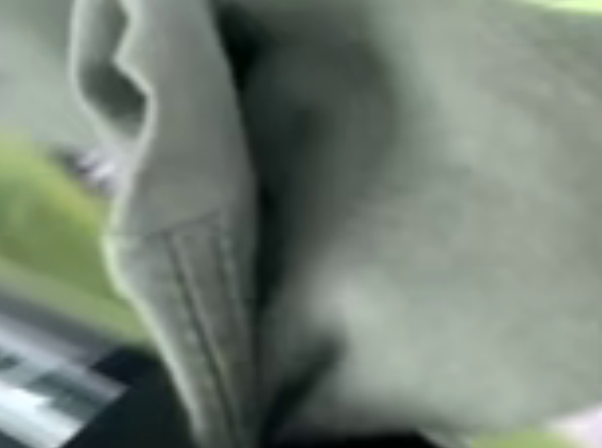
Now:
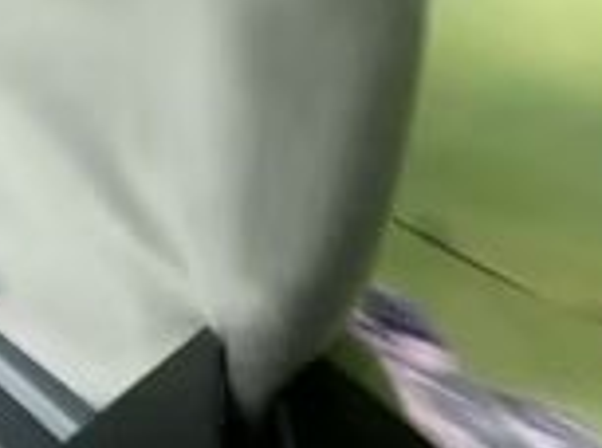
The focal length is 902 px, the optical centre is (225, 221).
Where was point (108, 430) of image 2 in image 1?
on the gripper
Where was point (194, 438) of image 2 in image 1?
on the gripper
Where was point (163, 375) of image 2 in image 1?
on the gripper
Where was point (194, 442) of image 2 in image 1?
on the gripper
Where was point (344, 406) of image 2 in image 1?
on the gripper
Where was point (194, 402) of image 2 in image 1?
on the gripper
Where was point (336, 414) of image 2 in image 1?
on the gripper
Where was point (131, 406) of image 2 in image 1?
on the gripper
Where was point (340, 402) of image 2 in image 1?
on the gripper
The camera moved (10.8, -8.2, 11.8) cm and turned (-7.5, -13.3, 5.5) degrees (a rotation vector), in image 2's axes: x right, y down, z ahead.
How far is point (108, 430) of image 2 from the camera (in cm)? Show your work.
In image 1: it moves with the camera, so can't triangulate
Estimated depth ≈ 11.8 cm
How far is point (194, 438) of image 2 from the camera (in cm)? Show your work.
In image 1: it moves with the camera, so can't triangulate
Estimated depth ≈ 11.5 cm
